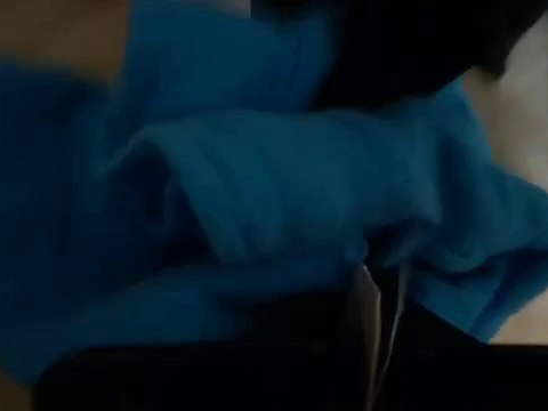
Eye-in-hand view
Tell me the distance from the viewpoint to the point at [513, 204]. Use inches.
3.5 in.
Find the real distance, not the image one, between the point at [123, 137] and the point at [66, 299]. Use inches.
1.7 in.
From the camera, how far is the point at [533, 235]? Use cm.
8.9 cm.
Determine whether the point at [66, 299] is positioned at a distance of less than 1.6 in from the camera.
No.
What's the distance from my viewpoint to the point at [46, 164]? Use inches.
4.2 in.
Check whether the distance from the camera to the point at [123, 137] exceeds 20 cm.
No.
